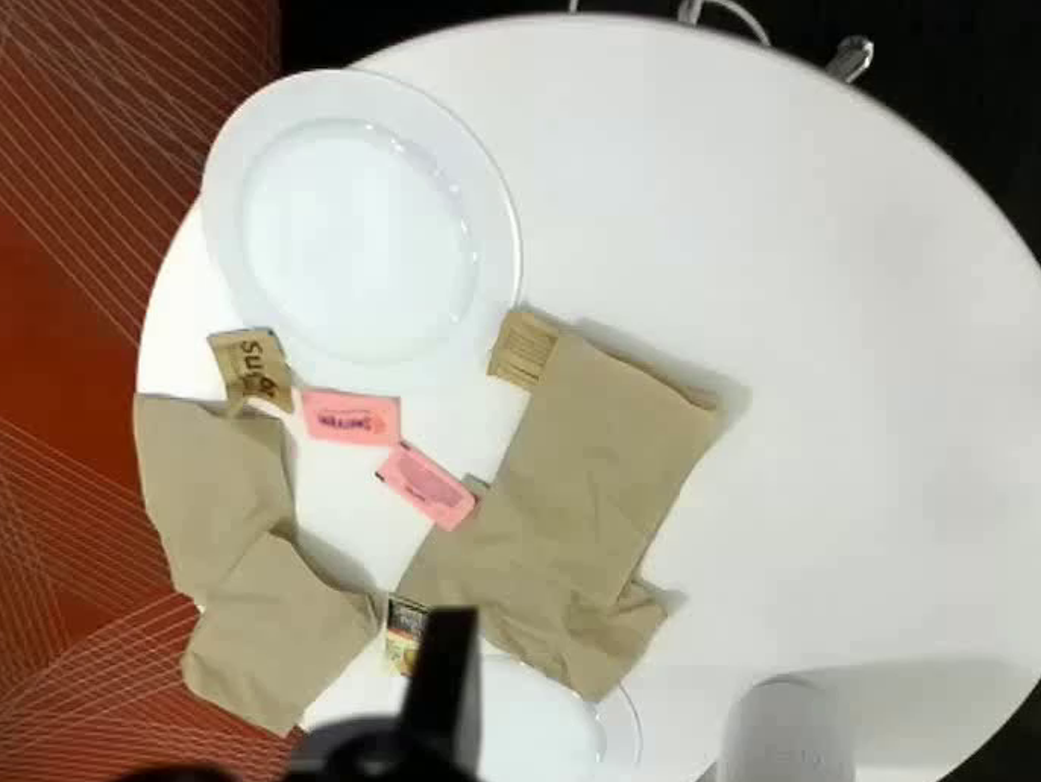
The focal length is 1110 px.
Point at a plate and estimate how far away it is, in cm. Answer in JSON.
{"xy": [358, 220], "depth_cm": 61.8}
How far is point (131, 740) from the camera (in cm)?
129.1
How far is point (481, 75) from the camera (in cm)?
57.0
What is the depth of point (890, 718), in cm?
74.3
